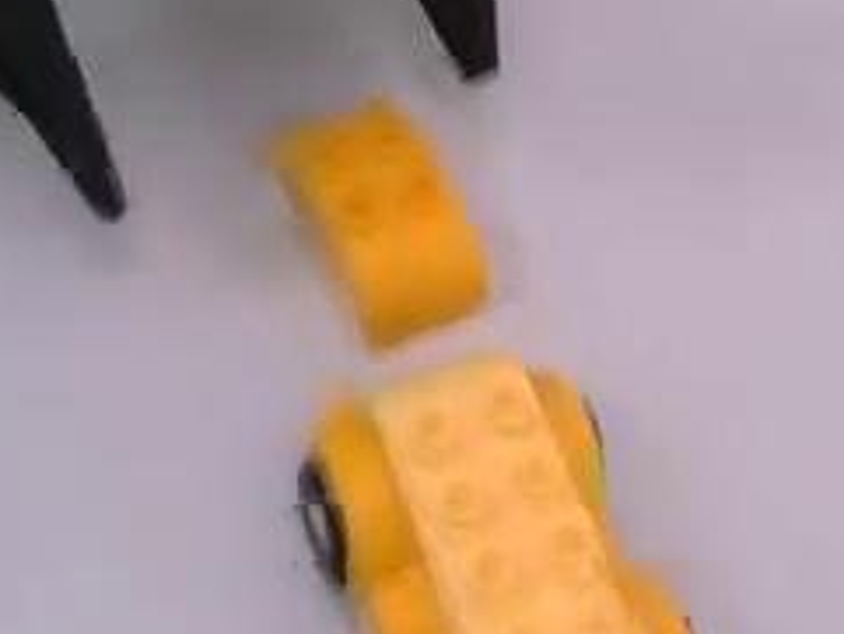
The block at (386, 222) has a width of 0.037 meters.
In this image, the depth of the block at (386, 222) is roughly 0.322 meters.
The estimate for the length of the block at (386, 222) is 0.059 meters.
